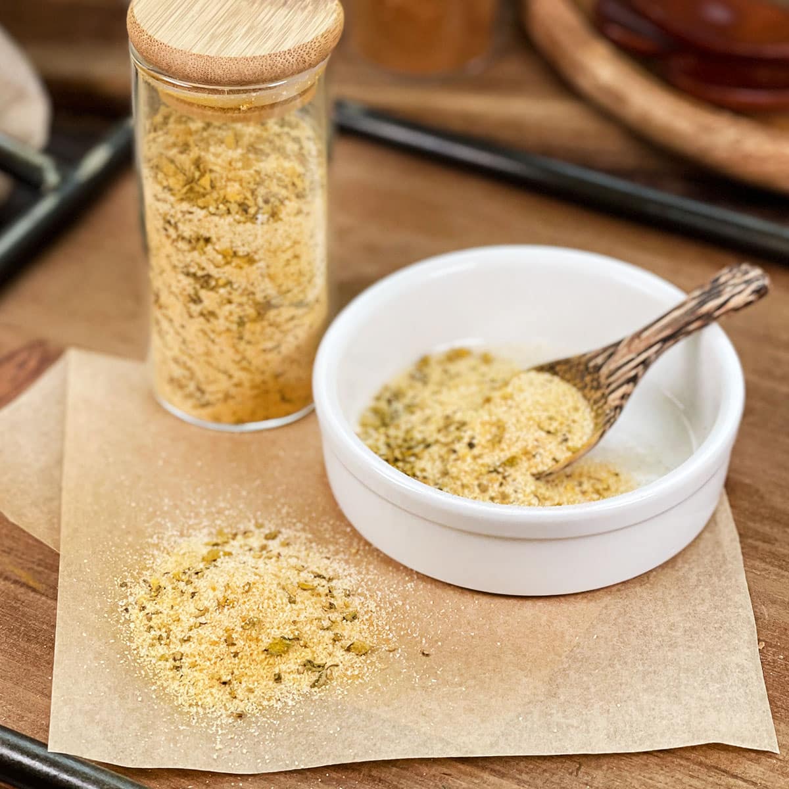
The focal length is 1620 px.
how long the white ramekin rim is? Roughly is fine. About 0.11 meters
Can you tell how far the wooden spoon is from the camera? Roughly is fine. About 0.45 meters
